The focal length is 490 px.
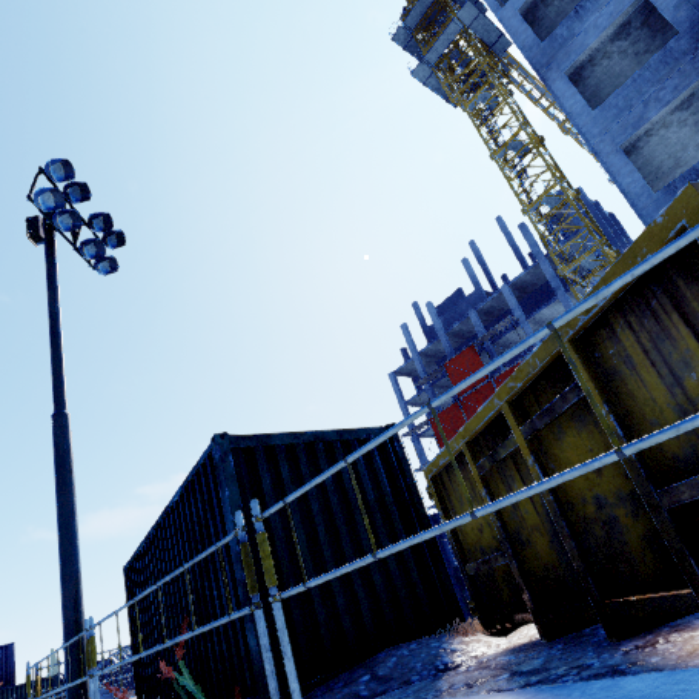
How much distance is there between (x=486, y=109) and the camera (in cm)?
3831

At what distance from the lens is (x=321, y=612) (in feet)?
15.0

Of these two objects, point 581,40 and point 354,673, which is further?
point 581,40

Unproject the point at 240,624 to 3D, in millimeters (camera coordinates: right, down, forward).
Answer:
(-1040, 2630, 4393)

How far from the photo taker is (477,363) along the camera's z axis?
45931 millimetres

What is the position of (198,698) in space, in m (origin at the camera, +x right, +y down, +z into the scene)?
(-1.44, 3.34, 4.33)

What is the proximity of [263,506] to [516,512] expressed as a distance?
254 centimetres

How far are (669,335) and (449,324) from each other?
55.1 m

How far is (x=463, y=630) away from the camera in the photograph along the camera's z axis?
443 centimetres

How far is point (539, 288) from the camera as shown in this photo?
161 ft

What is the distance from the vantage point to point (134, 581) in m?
8.26

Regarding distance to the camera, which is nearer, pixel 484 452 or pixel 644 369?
pixel 644 369

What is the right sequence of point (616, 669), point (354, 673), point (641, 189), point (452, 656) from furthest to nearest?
point (641, 189) > point (354, 673) > point (452, 656) > point (616, 669)

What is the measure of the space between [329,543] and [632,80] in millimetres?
18905

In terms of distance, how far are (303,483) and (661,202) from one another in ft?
52.5

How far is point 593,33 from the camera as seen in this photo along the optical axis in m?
18.7

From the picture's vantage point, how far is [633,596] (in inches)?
105

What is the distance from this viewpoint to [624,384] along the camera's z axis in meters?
2.55

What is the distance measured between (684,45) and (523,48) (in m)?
6.19

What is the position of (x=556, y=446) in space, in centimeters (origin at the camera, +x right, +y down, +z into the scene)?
(131, 64, 311)

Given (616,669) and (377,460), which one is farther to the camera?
(377,460)

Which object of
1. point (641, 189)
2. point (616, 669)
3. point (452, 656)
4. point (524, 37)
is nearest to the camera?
point (616, 669)

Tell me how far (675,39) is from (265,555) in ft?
66.9
